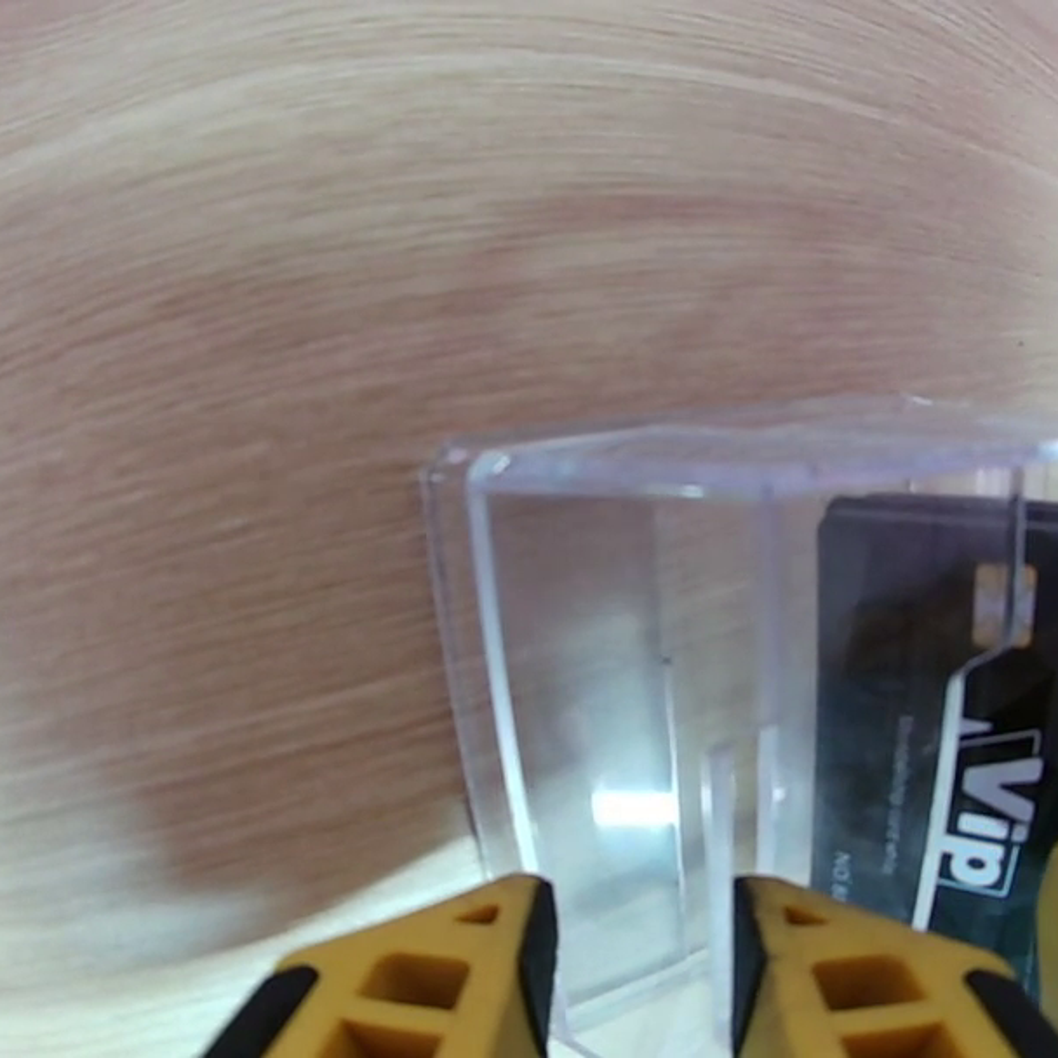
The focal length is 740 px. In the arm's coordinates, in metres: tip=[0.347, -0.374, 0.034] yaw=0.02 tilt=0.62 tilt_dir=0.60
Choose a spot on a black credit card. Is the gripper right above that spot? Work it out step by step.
Black credit card: pixel (971, 747)
Going straight down, the gripper lands at: (562, 828)
Gap right in the picture ≈ 0.042 m
Gap up in the picture ≈ 0.019 m
Picture right, in the arm's axes = (cos(yaw), sin(yaw)) = (cos(0.02), sin(0.02)) = (1.000, 0.020)
Picture up, in the arm's axes = (-sin(yaw), cos(yaw)) = (-0.020, 1.000)
Move = gap right × picture right + gap up × picture up = 0.042 × (1.000, 0.020) + 0.019 × (-0.020, 1.000) = (0.042, 0.020) m
Goal = tip + move = (0.347, -0.374) + (0.042, 0.020) = (0.389, -0.354) m
Length of the move = √(0.042² + 0.020²) = 0.047 m
Lined up (within 0.02 m)? 0.047 ≥ 0.02, so no
